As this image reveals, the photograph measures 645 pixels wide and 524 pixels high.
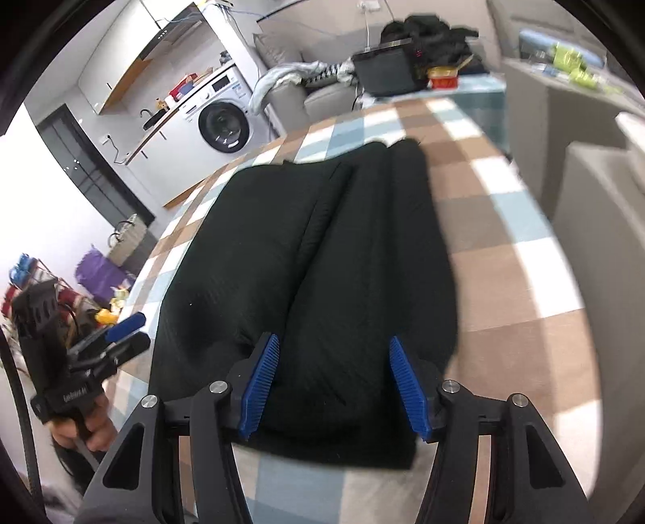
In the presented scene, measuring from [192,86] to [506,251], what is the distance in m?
2.486

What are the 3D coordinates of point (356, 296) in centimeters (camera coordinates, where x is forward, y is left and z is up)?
(15.6, -1.6, -1.3)

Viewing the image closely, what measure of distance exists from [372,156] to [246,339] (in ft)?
0.740

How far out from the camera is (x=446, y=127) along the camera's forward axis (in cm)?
30.1

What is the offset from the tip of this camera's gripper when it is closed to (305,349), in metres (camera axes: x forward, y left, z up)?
(0.018, 0.018, -0.009)

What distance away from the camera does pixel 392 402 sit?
116 mm

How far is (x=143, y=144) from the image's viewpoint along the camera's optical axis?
1763 millimetres

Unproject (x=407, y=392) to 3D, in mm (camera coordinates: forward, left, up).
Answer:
(87, -29, -46)

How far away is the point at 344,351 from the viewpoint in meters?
0.136

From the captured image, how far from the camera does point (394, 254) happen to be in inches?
6.80

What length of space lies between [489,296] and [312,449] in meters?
0.147

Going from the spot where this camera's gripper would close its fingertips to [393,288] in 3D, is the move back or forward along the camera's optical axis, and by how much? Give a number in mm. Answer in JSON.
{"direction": "forward", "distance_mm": 27}

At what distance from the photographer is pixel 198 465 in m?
0.041

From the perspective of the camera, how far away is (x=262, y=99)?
1.300m

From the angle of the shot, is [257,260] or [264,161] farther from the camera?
[264,161]

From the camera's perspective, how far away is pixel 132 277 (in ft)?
4.208

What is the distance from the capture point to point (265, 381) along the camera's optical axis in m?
0.095

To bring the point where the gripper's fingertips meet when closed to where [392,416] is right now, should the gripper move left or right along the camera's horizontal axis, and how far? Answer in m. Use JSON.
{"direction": "right", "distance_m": 0.031}

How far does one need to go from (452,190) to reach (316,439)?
0.234 m

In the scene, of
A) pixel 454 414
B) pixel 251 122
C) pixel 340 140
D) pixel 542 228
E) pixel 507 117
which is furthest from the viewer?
pixel 251 122

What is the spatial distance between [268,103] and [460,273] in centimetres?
176.9

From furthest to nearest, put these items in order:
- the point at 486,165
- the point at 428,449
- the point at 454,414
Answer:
the point at 486,165 > the point at 428,449 > the point at 454,414

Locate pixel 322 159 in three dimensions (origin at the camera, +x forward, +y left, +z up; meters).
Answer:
(0.371, 0.015, 0.190)

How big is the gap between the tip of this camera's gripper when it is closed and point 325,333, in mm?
20

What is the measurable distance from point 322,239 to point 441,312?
113 mm

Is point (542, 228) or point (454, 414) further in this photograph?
point (542, 228)

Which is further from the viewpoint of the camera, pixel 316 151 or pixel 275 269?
pixel 316 151
